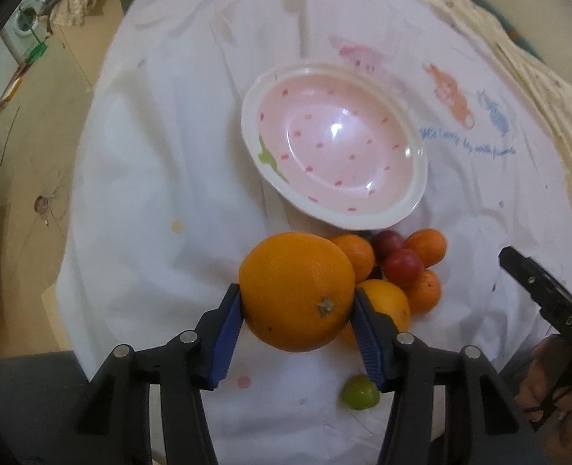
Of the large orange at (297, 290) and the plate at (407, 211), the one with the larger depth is the plate.
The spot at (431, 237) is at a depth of 19.2 cm.
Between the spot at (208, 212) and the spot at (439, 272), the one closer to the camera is the spot at (208, 212).
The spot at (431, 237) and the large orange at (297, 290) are 16.2 cm apart.
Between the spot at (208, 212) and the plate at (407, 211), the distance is 17.3 cm.
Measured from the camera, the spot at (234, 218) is 18.4 cm away.
